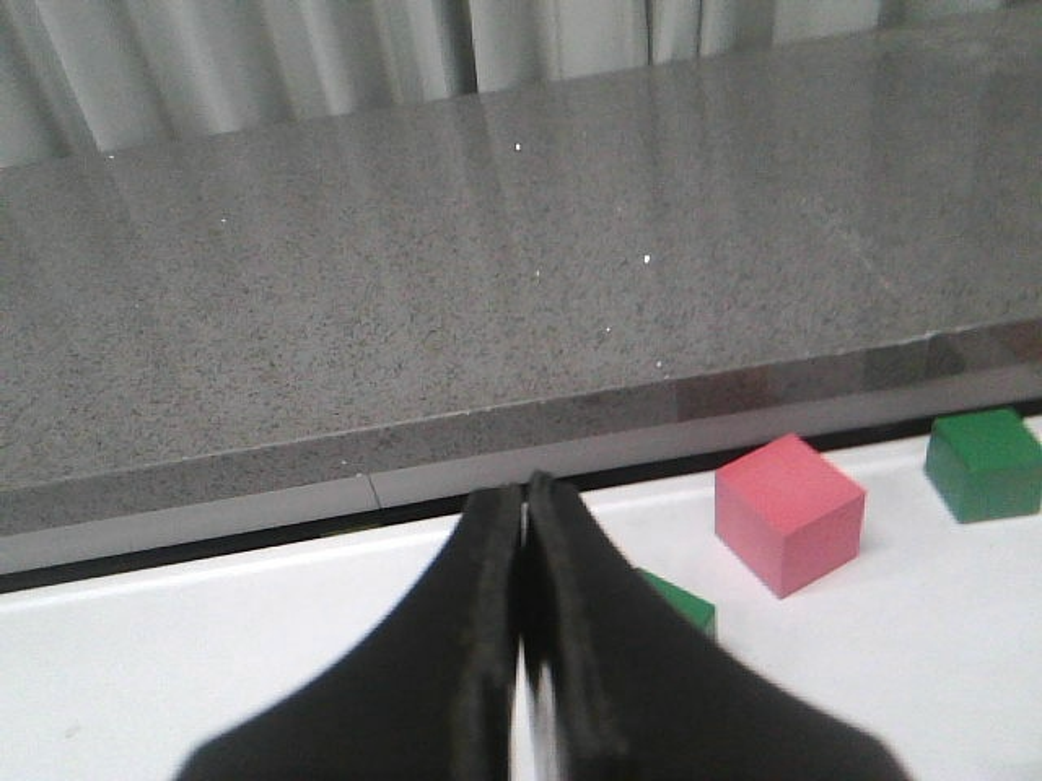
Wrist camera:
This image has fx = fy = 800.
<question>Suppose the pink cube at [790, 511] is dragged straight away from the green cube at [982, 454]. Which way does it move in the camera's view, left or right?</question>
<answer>left</answer>
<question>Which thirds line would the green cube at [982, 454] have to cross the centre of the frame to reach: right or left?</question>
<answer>left</answer>
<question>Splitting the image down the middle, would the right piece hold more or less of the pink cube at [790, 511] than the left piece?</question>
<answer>more</answer>
